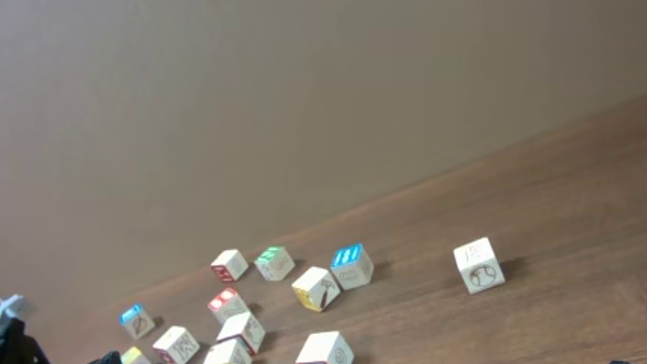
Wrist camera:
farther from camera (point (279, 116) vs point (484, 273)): Point (279, 116)
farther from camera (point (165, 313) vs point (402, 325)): Point (165, 313)
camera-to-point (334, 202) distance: 26 inches
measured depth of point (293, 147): 25 inches
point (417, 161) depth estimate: 24 inches
